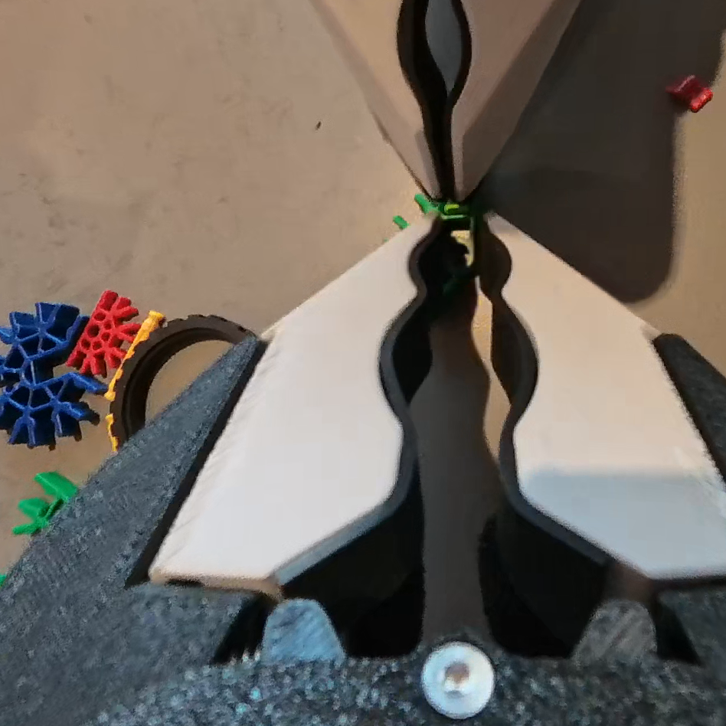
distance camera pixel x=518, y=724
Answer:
Seen from the camera, pixel x=518, y=724 lies at a depth of 2.0 inches.
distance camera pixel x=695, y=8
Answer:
Seen from the camera, pixel x=695, y=8 lies at a depth of 5.3 inches.
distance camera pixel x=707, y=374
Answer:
Seen from the camera, pixel x=707, y=374 lies at a depth of 3.2 inches.
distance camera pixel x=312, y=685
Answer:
Seen from the camera, pixel x=312, y=685 lies at a depth of 2.2 inches.
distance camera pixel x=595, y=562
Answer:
Seen from the camera, pixel x=595, y=562 lies at a depth of 2.5 inches.
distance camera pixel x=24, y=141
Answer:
Seen from the camera, pixel x=24, y=141 lies at a depth of 7.8 inches.
